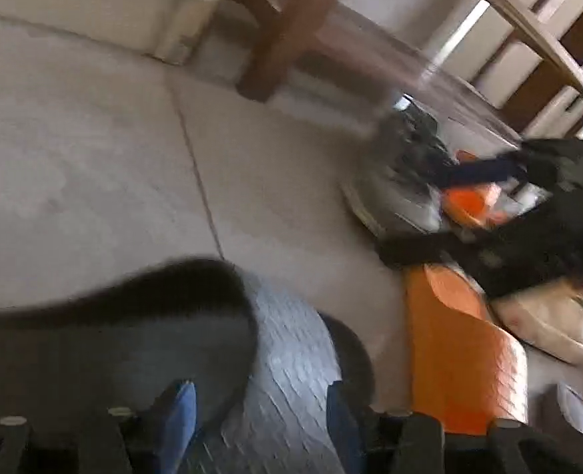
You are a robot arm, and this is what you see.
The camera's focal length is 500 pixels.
Q1. Where along the depth axis is point (418, 137), counting from the camera?
A1. around 50.2 cm

Q2. So is point (561, 59) further from the camera than 90 cm, would you say? (yes/no)
A2. no

Q3. Given point (37, 288) and point (433, 288), return the one farther from the camera.
A3. point (433, 288)

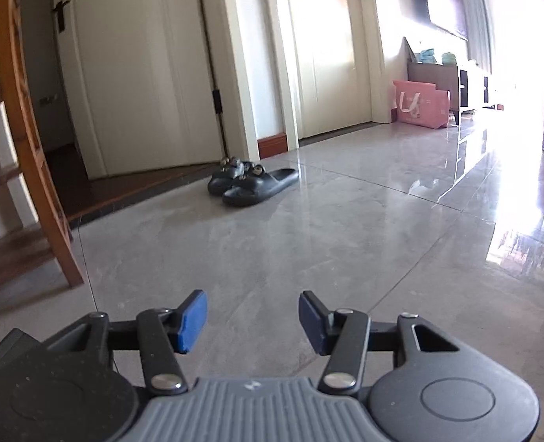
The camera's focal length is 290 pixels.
Q4. Where along the depth axis is point (419, 352), counting from the camera?
A4. around 6.3 cm

Q5. So is point (230, 63) further from the camera than 70 cm, would you say? (yes/no)
A5. yes

Q6. Given point (476, 55) and point (302, 37), return the one farther from the camera.
A6. point (476, 55)

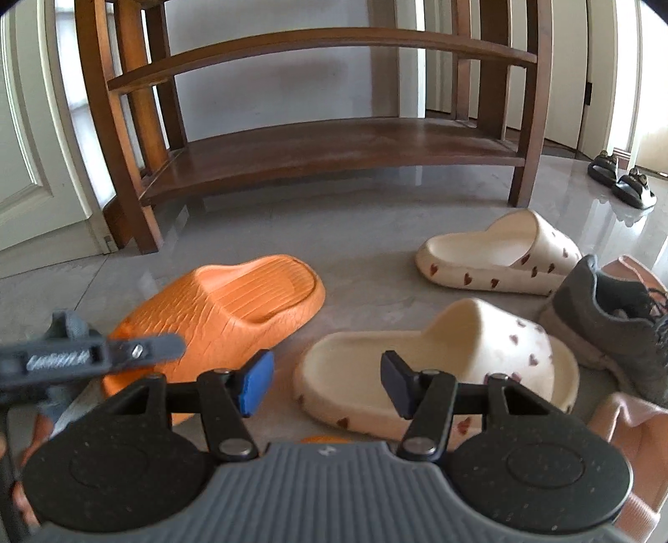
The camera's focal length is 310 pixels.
Q7. Where along the depth axis is point (488, 261), counting from the camera?
A7. around 34.9 cm

Q8. So is point (320, 19) further from the camera than 35 cm, would you say? (yes/no)
A8. yes

Q9. Given point (315, 206) and point (274, 425), return the one farther from the camera.
A9. point (315, 206)

